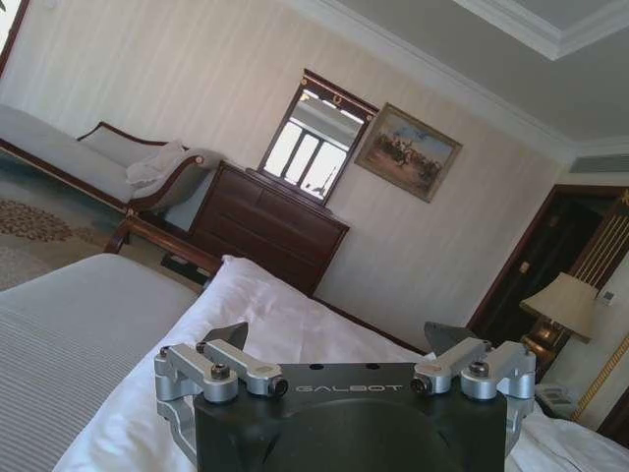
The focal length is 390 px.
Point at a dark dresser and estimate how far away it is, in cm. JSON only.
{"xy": [264, 222], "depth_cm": 311.0}
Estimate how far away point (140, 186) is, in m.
2.87
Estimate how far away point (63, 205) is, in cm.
289.9
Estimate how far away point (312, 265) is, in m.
3.18
